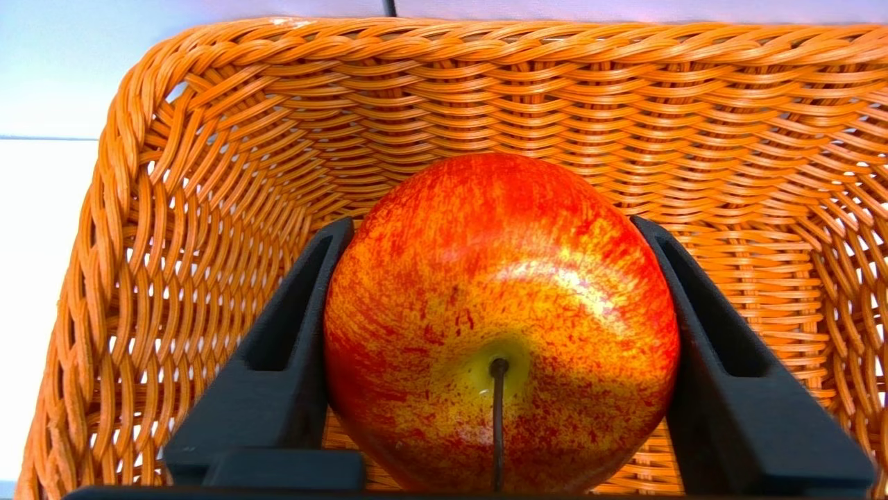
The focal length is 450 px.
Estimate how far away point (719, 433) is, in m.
0.071
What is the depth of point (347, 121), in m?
0.169
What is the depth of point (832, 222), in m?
0.185
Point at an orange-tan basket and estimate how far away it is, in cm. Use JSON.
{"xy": [279, 115], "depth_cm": 16.3}
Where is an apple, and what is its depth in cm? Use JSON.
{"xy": [497, 268], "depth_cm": 7.4}
